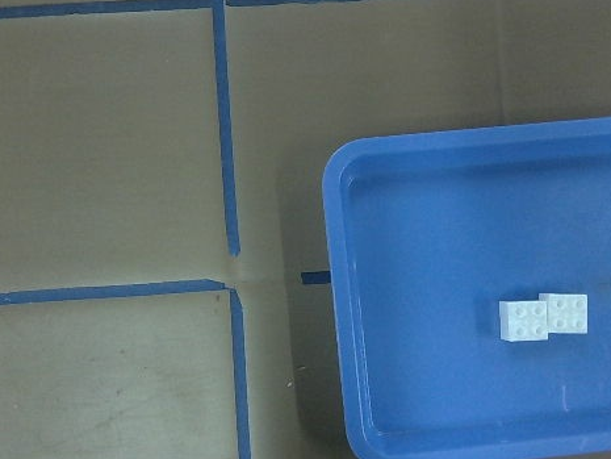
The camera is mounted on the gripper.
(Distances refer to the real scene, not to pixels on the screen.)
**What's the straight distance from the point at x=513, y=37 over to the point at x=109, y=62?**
345 millimetres.

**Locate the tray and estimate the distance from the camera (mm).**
x=376, y=197, 516 millimetres

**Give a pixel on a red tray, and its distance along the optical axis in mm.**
No red tray visible.

